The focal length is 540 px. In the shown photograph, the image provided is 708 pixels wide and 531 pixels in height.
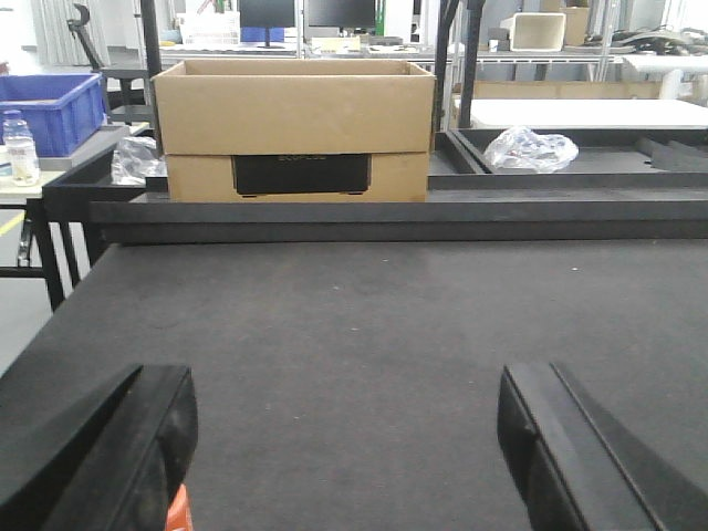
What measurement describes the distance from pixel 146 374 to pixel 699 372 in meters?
0.726

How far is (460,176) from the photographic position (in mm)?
1179

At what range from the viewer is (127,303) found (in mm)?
784

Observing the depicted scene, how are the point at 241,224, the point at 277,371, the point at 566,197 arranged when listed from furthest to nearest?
1. the point at 566,197
2. the point at 241,224
3. the point at 277,371

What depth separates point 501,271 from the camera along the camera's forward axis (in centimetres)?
87.2

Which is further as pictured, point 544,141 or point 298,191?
point 544,141

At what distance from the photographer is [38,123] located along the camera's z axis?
1.414 m

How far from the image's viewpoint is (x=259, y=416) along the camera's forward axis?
0.575 metres

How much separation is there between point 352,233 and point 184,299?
0.314m

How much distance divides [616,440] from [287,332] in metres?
0.646

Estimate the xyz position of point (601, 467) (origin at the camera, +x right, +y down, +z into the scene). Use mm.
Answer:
(36, 32, 77)

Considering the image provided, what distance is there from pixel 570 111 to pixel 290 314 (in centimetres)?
187.1

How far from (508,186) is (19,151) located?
1127 mm

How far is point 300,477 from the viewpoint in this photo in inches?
19.81

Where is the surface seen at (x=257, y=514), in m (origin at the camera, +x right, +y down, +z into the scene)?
(-0.072, 0.234, 0.468)

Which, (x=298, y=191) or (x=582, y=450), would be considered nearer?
(x=582, y=450)

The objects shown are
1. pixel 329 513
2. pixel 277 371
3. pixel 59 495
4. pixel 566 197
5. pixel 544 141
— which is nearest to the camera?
pixel 59 495

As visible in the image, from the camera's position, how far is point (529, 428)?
0.088 m

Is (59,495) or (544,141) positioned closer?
(59,495)

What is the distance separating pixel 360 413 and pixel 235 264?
1.275ft

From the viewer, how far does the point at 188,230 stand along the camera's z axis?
0.944 metres

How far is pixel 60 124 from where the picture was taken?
56.60 inches

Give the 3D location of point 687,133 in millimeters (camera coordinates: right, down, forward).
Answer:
(1209, -373, 1920)
